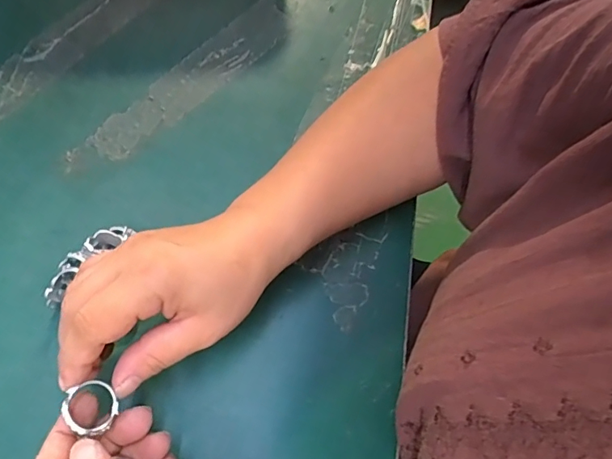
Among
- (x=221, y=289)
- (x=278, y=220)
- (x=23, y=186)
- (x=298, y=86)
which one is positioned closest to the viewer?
(x=221, y=289)

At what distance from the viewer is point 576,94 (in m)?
0.24

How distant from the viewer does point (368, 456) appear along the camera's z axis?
0.29m

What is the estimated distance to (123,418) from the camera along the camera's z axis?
0.770ft

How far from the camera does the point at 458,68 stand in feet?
0.97

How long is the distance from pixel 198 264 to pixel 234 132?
0.16 m

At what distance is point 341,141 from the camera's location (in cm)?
29.7

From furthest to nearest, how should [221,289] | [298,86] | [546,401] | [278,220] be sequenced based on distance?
[298,86], [278,220], [221,289], [546,401]

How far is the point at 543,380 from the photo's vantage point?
0.20m

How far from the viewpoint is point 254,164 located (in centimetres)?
35.9

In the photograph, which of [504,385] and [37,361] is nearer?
[504,385]

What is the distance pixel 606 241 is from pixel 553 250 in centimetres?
2.1

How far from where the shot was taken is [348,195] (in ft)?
0.96

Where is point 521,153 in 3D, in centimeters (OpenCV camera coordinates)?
(11.7, -4.1, 27.5)

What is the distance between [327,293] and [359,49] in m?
0.22

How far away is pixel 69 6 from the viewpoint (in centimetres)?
39.3

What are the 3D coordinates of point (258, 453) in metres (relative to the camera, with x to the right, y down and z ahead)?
(-0.028, 0.131, 0.281)

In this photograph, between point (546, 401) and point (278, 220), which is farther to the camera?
point (278, 220)

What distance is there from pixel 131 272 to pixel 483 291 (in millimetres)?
173

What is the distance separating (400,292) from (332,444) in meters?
0.11

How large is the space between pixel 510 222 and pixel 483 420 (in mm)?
103

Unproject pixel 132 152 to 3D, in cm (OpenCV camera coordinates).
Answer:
(-12.9, -5.7, 34.9)

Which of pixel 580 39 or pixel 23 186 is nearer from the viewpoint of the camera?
pixel 580 39
